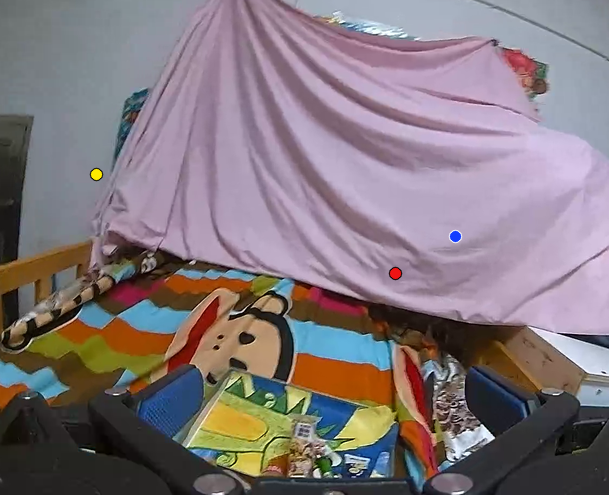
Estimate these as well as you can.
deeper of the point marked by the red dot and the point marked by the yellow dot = The point marked by the yellow dot.
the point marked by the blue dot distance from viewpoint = 89.4 cm.
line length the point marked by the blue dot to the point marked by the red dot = 16.9 cm.
